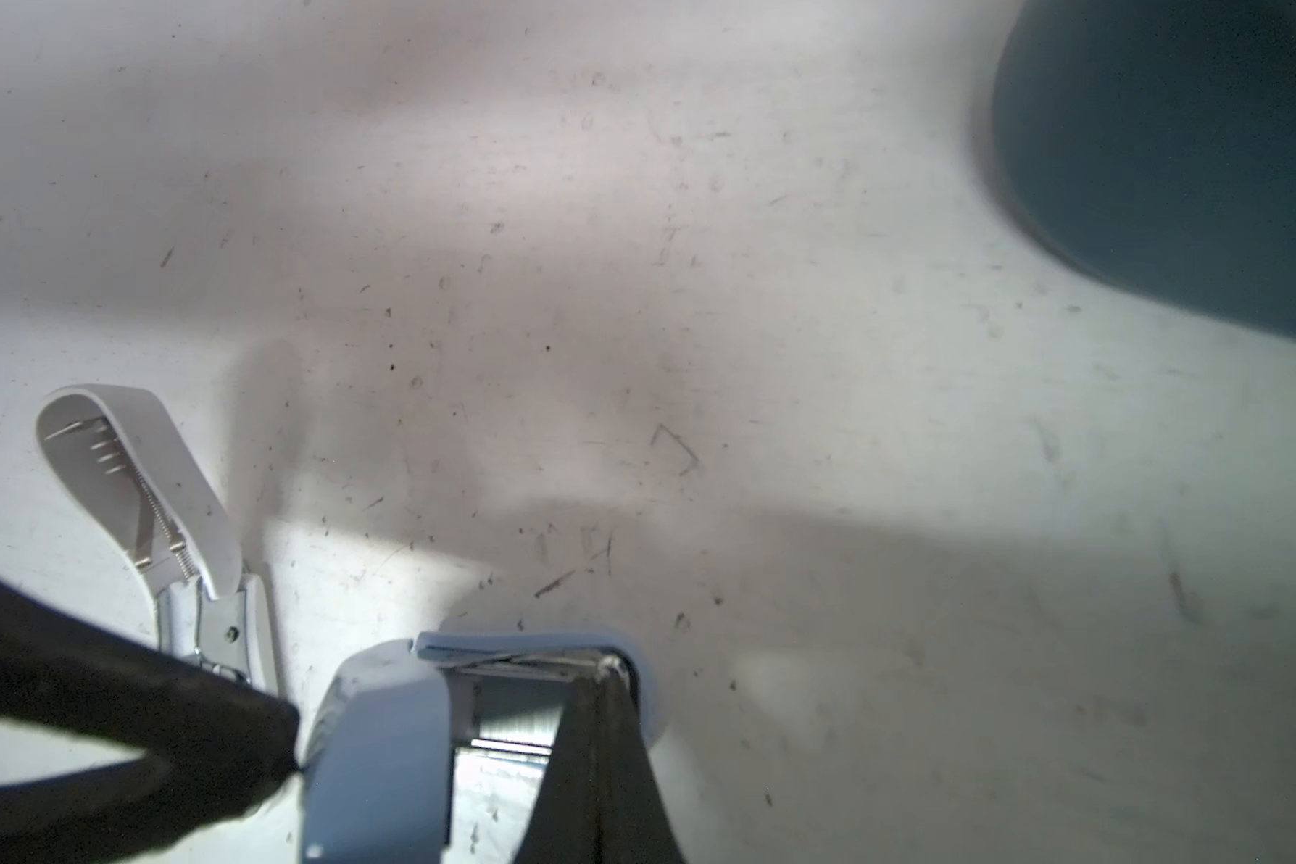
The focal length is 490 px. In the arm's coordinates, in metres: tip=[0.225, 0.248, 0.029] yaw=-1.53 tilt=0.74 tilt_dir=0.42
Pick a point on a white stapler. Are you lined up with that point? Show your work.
White stapler: at (130, 491)
Where the gripper would land if it went straight down: (612, 681)
Gap right in the picture ≈ -0.122 m
Gap up in the picture ≈ 0.040 m
Picture right, in the arm's axes = (cos(yaw), sin(yaw)) = (cos(-1.53), sin(-1.53)) = (0.041, -0.999)
Picture up, in the arm's axes = (-sin(yaw), cos(yaw)) = (0.999, 0.041)
Move = gap right × picture right + gap up × picture up = -0.122 × (0.041, -0.999) + 0.040 × (0.999, 0.041) = (0.035, 0.124) m
Goal = tip + move = (0.225, 0.248) + (0.035, 0.124) = (0.260, 0.372) m
Length of the move = √(0.035² + 0.124²) = 0.129 m
Lined up (within 0.02 m)? 0.129 ≥ 0.02, so no
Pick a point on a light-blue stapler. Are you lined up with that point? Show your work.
Light-blue stapler: at (379, 746)
Where the gripper would land if it went straight down: (612, 681)
Gap right in the picture ≈ -0.015 m
Gap up in the picture ≈ 0.005 m, after correcting for the viewing angle (in raw pixels, the point is below the landing spot)
Picture right, in the arm's axes = (cos(yaw), sin(yaw)) = (cos(-1.53), sin(-1.53)) = (0.041, -0.999)
Picture up, in the arm's axes = (-sin(yaw), cos(yaw)) = (0.999, 0.041)
Move = gap right × picture right + gap up × picture up = -0.015 × (0.041, -0.999) + 0.005 × (0.999, 0.041) = (0.004, 0.015) m
Goal = tip + move = (0.225, 0.248) + (0.004, 0.015) = (0.229, 0.263) m
Length of the move = √(0.004² + 0.015²) = 0.016 m
Lined up (within 0.02 m)? 0.016 < 0.02, so yes
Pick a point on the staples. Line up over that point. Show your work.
Staples: at (510, 717)
Where the gripper would land if it went straight down: (612, 681)
Gap right in the picture ≈ -0.018 m
Gap up in the picture ≈ -0.004 m
Picture right, in the arm's axes = (cos(yaw), sin(yaw)) = (cos(-1.53), sin(-1.53)) = (0.041, -0.999)
Picture up, in the arm's axes = (-sin(yaw), cos(yaw)) = (0.999, 0.041)
Move = gap right × picture right + gap up × picture up = -0.018 × (0.041, -0.999) + (-0.004) × (0.999, 0.041) = (-0.005, 0.018) m
Goal = tip + move = (0.225, 0.248) + (-0.005, 0.018) = (0.220, 0.266) m
Length of the move = √((-0.005)² + 0.018²) = 0.019 m
Lined up to begin with (within 0.02 m)? 0.019 < 0.02, so yes
